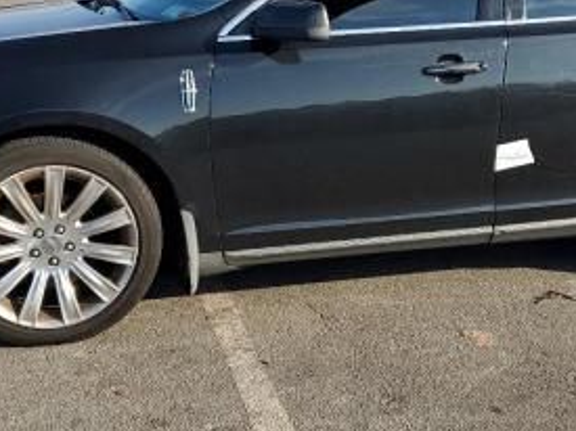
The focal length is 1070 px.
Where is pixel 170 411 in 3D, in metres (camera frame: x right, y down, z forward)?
(-0.38, 0.63, 3.54)

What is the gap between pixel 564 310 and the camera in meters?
4.39

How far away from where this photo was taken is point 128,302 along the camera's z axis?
4.10m

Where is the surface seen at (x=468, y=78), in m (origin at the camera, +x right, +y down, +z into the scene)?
(0.71, -0.54, 4.17)

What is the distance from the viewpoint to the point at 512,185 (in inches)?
171

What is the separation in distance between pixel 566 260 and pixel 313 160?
1601mm

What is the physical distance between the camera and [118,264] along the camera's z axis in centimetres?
406

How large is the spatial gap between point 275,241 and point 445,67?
947 mm

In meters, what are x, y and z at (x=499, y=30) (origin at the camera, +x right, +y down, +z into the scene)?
(0.85, -0.75, 4.25)

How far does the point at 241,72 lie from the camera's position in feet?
13.1

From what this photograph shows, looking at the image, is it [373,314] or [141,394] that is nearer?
[141,394]

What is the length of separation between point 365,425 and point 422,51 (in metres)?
1.52

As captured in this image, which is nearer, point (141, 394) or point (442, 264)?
point (141, 394)

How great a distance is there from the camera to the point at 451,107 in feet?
13.7

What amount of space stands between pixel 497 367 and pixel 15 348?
1767 millimetres

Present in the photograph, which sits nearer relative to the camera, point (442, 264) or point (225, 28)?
point (225, 28)

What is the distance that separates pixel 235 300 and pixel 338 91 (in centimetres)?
103

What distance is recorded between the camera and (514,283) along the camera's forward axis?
4.71 m

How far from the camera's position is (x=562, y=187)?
441 centimetres

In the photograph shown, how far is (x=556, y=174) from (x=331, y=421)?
1.57 metres

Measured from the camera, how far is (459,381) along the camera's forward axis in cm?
373
